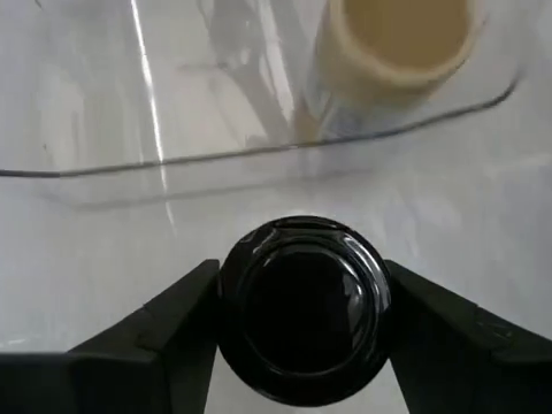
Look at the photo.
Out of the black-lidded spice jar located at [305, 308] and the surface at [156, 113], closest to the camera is the black-lidded spice jar located at [305, 308].
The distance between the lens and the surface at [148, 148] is twenty-five centimetres.
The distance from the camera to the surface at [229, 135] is twenty-six centimetres.
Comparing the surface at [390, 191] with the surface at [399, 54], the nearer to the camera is the surface at [399, 54].
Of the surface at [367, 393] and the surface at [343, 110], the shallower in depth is the surface at [343, 110].
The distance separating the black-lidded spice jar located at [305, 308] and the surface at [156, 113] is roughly twenty-one centimetres.
